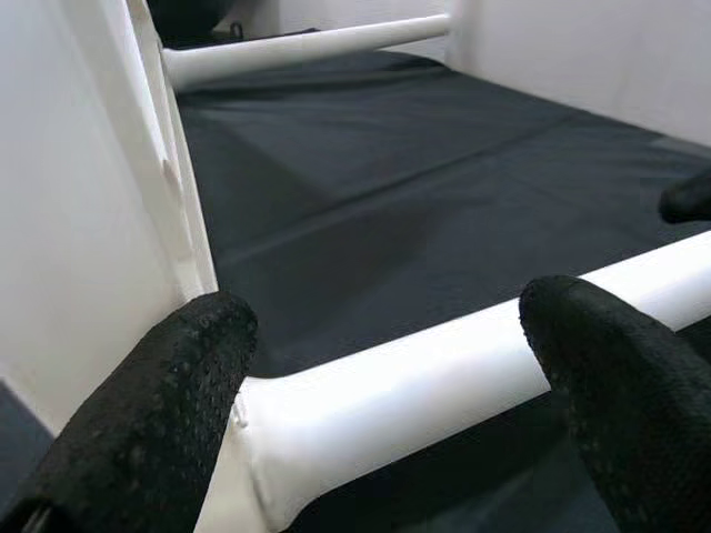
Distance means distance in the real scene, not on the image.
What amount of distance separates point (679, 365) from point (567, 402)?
0.88 inches

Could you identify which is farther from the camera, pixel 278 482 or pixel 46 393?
pixel 278 482

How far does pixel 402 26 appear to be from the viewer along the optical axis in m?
0.717

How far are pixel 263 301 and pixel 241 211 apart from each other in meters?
0.100

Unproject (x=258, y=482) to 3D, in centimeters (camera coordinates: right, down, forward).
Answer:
(-3.0, 6.4, 13.5)

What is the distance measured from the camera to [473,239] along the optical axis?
0.952 feet

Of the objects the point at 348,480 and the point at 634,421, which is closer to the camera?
the point at 634,421

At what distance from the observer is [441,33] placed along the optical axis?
0.725 meters

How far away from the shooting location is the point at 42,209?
80 millimetres

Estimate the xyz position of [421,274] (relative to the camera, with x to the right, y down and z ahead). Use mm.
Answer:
(35, 5, 262)

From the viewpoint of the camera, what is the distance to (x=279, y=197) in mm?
337

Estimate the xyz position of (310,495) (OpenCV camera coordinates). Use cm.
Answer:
(-1.6, 7.2, 14.3)

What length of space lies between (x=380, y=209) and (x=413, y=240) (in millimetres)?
45

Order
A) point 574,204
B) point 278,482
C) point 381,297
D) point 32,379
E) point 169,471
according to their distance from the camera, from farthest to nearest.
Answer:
point 574,204 → point 381,297 → point 278,482 → point 32,379 → point 169,471

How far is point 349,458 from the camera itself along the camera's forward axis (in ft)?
0.469

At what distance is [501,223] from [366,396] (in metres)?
0.196

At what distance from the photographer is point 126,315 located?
0.299 ft

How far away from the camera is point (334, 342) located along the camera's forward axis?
0.222 m

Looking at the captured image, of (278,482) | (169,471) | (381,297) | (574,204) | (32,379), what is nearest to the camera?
(169,471)

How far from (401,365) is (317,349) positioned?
0.072 metres

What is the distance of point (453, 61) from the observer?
0.724 m

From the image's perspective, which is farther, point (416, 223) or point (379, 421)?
point (416, 223)

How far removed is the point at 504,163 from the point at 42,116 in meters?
0.360
